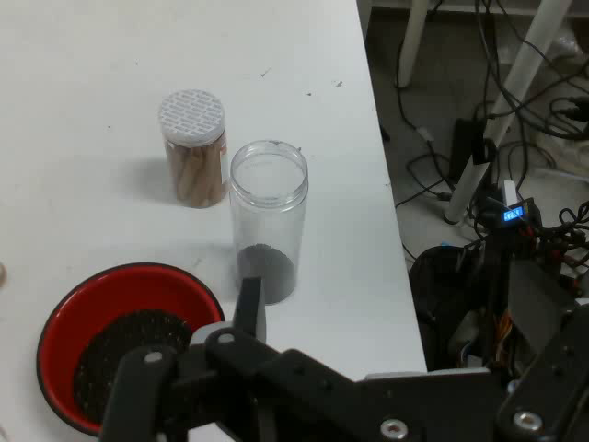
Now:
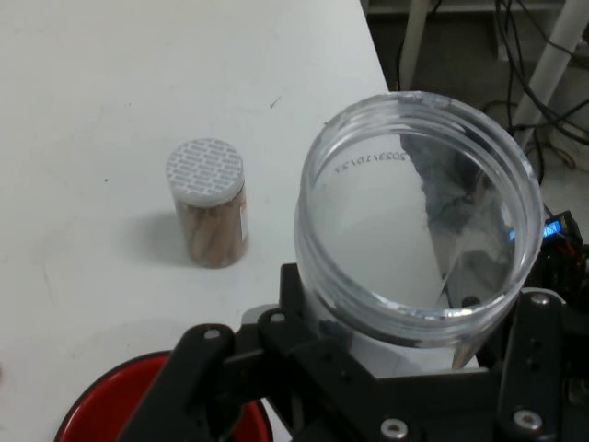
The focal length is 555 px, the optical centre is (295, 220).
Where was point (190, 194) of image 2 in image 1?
[177, 134]
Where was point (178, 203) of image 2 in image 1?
[167, 143]
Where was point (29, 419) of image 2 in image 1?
[27, 314]
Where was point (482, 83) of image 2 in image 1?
[478, 82]
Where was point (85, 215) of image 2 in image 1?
[88, 154]
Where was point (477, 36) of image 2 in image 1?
[477, 38]
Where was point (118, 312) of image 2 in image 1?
[110, 236]
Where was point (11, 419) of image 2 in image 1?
[11, 313]
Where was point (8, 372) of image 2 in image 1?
[12, 276]
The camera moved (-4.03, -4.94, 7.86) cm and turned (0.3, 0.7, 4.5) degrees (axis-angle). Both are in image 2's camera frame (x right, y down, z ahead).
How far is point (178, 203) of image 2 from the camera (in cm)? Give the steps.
In image 1: (167, 143)
Lens distortion: small
With the camera's turn undone = (167, 143) rotated by (-0.3, -0.7, -4.5) degrees = (154, 156)
Parallax in y = 156 − 203 = -47 px
Pixels from centre = 156 − 220 = -64 px
Depth = (focal length × move down − pixels from centre × move ahead) / parallax = (555 × (-4.94) − (-64) × 7.86) / (-47) = (-2741.7 − (-503.04)) / (-47) = -2238.66 / (-47) = 47.6 cm
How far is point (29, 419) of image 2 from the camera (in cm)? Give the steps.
In image 1: (27, 314)
Lens distortion: small
With the camera's turn undone = (27, 314) rotated by (-0.3, -0.7, -4.5) degrees = (27, 339)
Parallax in y = 339 − 419 = -80 px
Pixels from centre = 339 − 220 = 119 px
Depth = (focal length × move down − pixels from centre × move ahead) / parallax = (555 × (-4.94) − 119 × 7.86) / (-80) = (-2741.7 − 935.34) / (-80) = -3677.04 / (-80) = 46.0 cm
